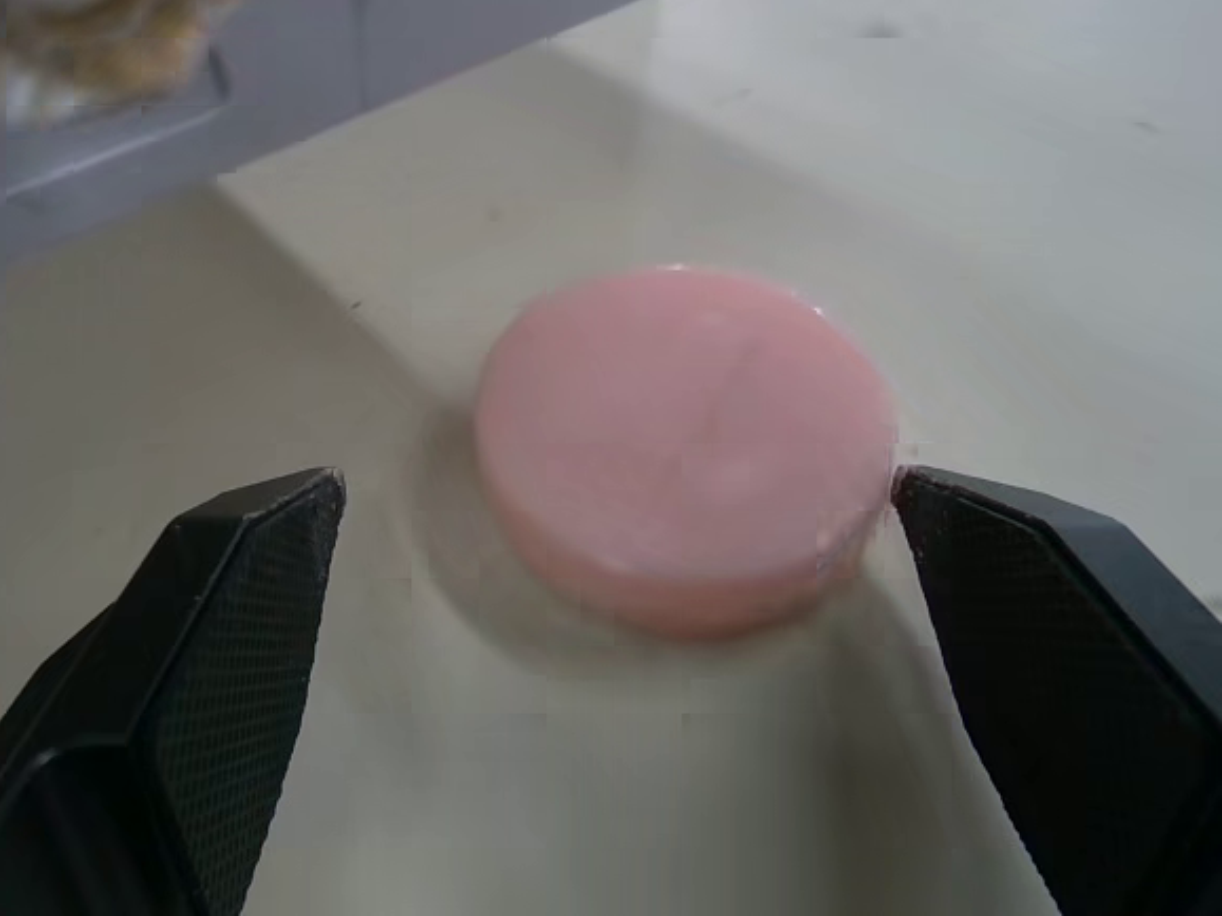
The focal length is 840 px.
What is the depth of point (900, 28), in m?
0.200
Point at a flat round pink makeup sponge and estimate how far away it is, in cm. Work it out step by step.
Location: (684, 446)
Edge pixels: (475, 421), (890, 483)
Size in the image = √((890 - 475)² + (483 - 421)²) = 420 px
Actual size ≈ 5.0 cm
Distance from the camera = focal length × actual size / size in the image = 840 × 5.0 / 420 = 10.0 cm
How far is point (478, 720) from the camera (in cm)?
9.1
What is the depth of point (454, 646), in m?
0.097
